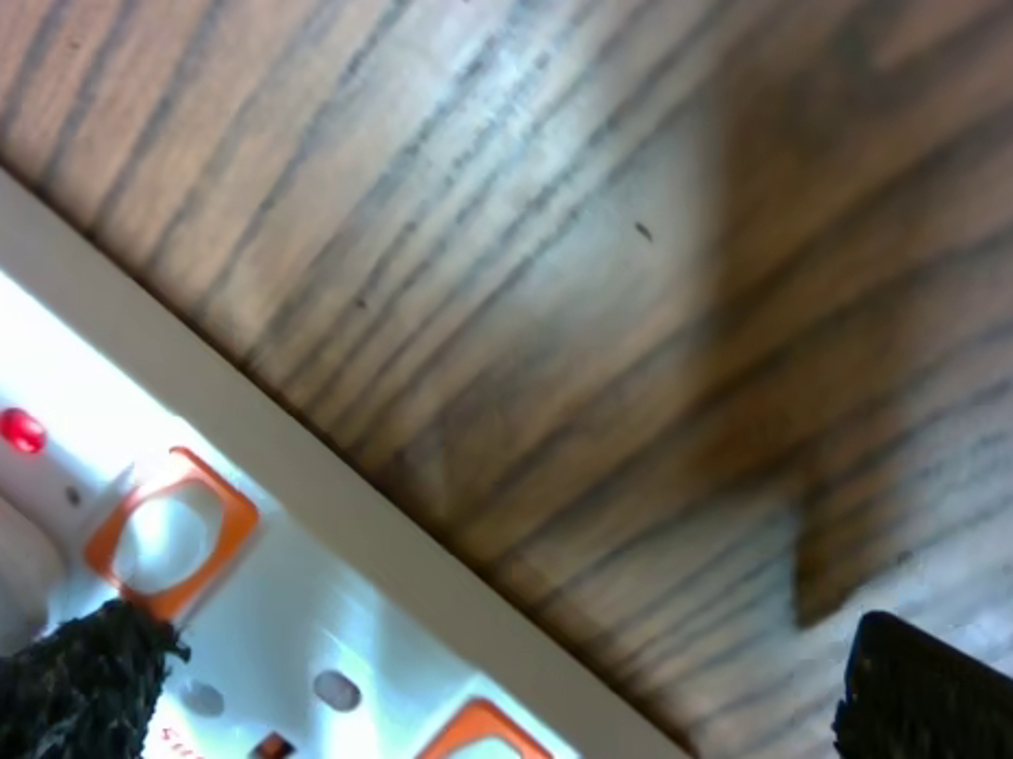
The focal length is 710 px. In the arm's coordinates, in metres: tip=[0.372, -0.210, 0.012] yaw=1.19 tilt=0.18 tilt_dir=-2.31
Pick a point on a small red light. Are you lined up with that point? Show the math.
Small red light: pixel (24, 430)
Where the gripper would land: (530, 565)
Offset right in the image ≈ -0.063 m
Offset up in the image ≈ 0.029 m
Image right, in the arm's axes = (cos(yaw), sin(yaw)) = (cos(1.19), sin(1.19)) = (0.372, 0.928)
Image up, in the arm's axes = (-sin(yaw), cos(yaw)) = (-0.928, 0.372)
Move = offset right * image right + offset up * image up = -0.063 * (0.372, 0.928) + 0.029 * (-0.928, 0.372) = (-0.050, -0.048) m
New position = tip + move = (0.372, -0.210) + (-0.050, -0.048) = (0.322, -0.258) m
Distance to move = sqrt((-0.050)^2 + (-0.048)^2) = 0.069 m
Lined up (within 0.02 m)? 0.069 >= 0.02, so no
